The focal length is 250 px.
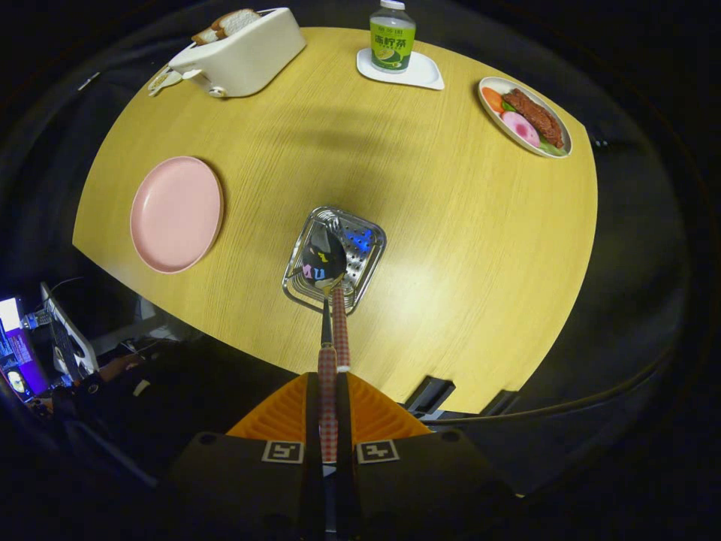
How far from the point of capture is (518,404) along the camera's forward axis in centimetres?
33.8

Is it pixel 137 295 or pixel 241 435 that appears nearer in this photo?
pixel 241 435

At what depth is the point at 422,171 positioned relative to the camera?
0.300 m

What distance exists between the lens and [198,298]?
33.8 centimetres

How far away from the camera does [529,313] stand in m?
0.319

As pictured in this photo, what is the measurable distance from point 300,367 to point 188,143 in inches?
19.15

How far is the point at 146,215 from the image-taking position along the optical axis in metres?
0.307

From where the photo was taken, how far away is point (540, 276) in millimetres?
310

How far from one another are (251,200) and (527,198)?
41.0 centimetres

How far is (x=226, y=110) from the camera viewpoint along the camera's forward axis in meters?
0.290

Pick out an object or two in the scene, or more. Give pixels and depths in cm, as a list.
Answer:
- checked handle [328, 406]: 11.2 cm

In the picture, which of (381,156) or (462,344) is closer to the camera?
(381,156)

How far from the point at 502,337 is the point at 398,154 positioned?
34.1 centimetres

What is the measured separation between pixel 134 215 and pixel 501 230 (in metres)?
0.601

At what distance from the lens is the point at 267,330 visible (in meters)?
0.340

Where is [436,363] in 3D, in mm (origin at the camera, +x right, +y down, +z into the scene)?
(119, 157, 335)

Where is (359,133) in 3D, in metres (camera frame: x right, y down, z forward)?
(0.005, -0.220, 0.296)
